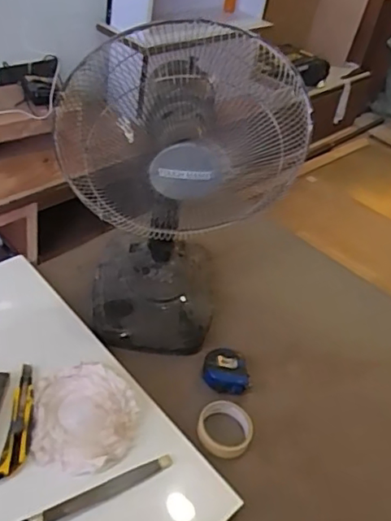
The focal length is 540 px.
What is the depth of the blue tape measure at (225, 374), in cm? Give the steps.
Edges: (201, 374), (249, 375)
Actual size: about 8.9 cm
Size in the image = sqrt((249 - 201)^2 + (375 - 374)^2) = 48 px
Depth = focal length * actual size / size in the image = 540 * 8.9 / 48 = 100.1 cm
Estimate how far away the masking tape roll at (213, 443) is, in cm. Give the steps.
Edges: (224, 400), (224, 459)
Actual size: about 10.0 cm
Size in the image = 459 - 400 = 59 px
Depth = focal length * actual size / size in the image = 540 * 10.0 / 59 = 91.5 cm
